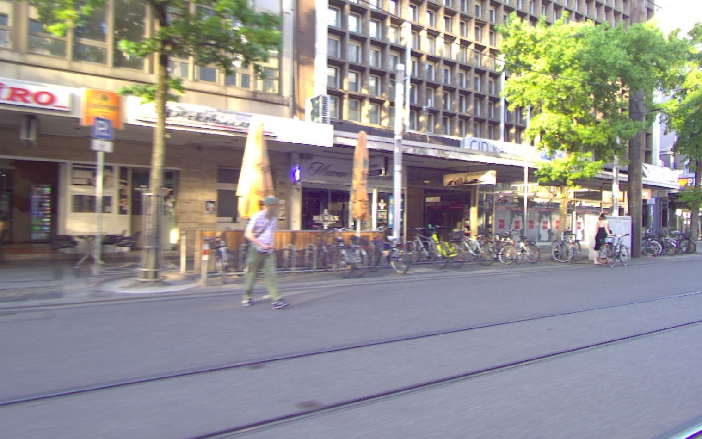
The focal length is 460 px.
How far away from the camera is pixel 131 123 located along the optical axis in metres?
10.4

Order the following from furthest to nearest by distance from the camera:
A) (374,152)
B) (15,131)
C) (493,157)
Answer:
(493,157), (374,152), (15,131)

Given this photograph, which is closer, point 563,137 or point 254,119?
point 254,119

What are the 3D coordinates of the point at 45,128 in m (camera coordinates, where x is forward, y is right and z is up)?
(11.38, -7.80, 2.22)

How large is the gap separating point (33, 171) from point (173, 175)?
6491 mm

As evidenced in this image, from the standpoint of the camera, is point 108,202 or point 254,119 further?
point 108,202

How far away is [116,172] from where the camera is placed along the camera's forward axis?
1239cm

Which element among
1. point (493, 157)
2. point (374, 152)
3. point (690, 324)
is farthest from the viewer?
point (493, 157)

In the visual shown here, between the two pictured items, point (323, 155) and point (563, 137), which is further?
point (563, 137)

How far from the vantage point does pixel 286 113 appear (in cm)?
1499

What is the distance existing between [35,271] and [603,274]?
1363 cm

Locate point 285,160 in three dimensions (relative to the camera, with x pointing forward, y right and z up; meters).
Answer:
(15.16, -2.19, 1.90)

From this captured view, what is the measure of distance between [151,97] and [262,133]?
3.25m

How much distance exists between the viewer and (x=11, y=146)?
11.0 meters

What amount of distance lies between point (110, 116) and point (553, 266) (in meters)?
12.5

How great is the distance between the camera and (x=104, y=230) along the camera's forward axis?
39.9 ft

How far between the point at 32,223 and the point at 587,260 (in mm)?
19249

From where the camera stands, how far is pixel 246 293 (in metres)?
7.55

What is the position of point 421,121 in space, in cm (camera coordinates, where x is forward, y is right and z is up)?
(1839, 282, 377)

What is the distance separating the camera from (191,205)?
13451mm

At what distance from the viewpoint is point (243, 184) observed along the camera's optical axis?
10251 mm

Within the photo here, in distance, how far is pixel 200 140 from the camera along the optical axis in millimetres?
13525

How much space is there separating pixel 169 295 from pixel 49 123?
617 cm
